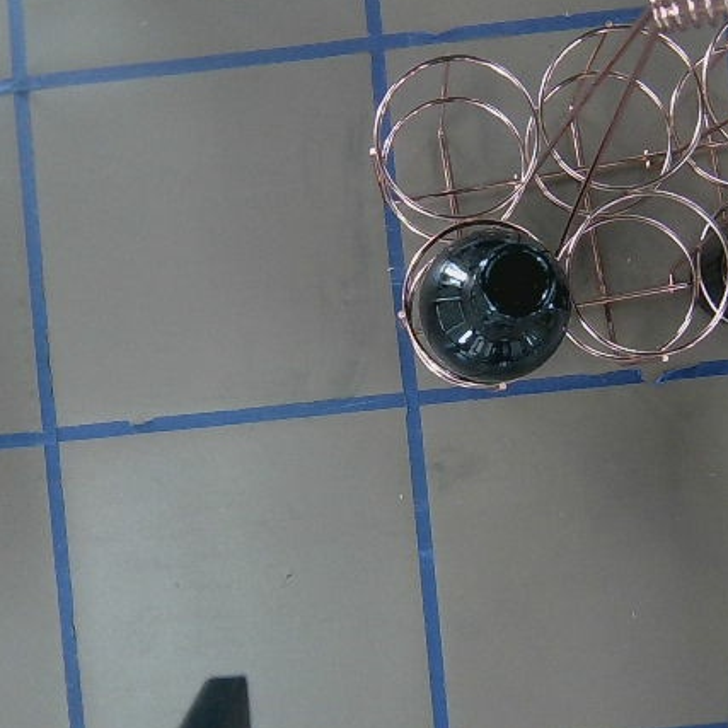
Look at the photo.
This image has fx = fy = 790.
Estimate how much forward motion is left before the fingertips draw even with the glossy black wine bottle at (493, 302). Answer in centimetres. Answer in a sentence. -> Depth-wise, along the approach, the glossy black wine bottle at (493, 302) lies in front of the fingers by 12 cm.
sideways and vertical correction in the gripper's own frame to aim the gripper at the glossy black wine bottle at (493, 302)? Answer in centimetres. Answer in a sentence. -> The sideways and vertical offset from the gripper's axis to the glossy black wine bottle at (493, 302) is 1 cm right and 8 cm up.
